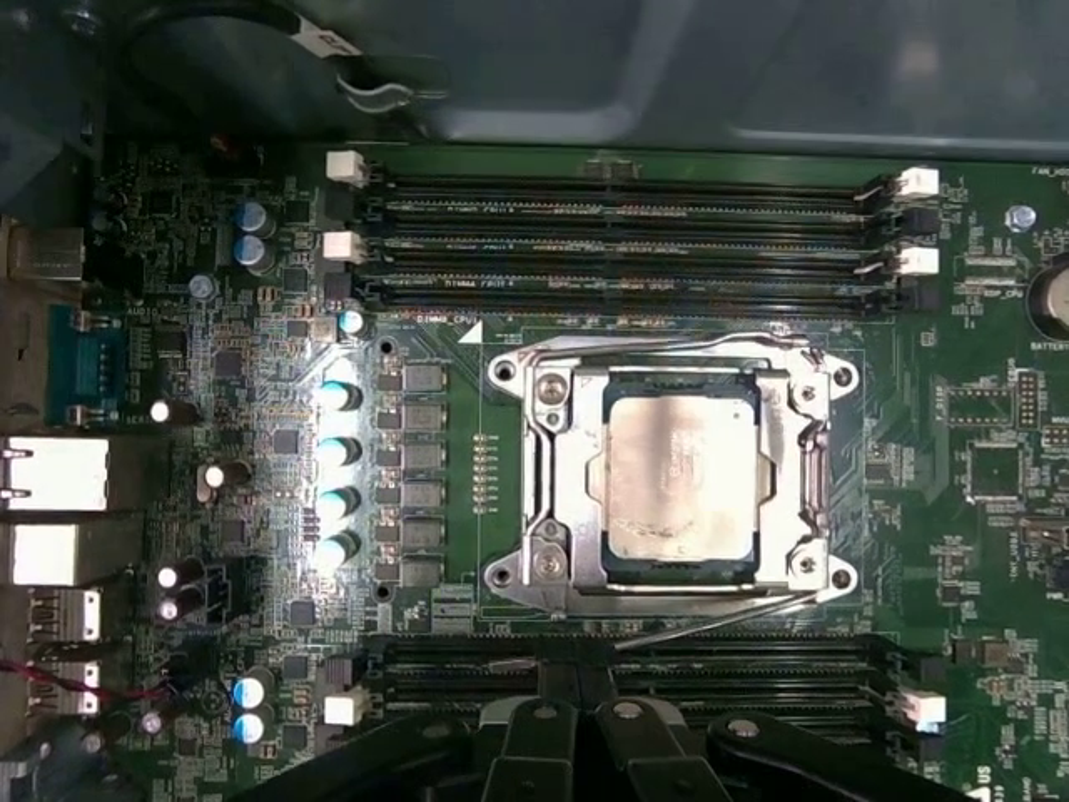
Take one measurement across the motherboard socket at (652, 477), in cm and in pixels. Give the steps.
Physical span ≈ 8.4 cm
Endpoints: (523, 477), (827, 477)
Span in the image = 827 - 523 = 304 px
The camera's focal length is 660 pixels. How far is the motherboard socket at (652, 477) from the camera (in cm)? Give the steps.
Distance = focal length * physical span / span in the image = 660 * 8.4 / 304 = 18.2 cm
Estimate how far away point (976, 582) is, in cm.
18.8
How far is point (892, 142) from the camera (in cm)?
18.3
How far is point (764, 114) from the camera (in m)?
0.171
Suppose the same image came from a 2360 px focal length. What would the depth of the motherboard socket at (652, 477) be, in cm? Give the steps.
Distance = focal length * physical span / span in the image = 2360 * 8.4 / 304 = 65.2 cm
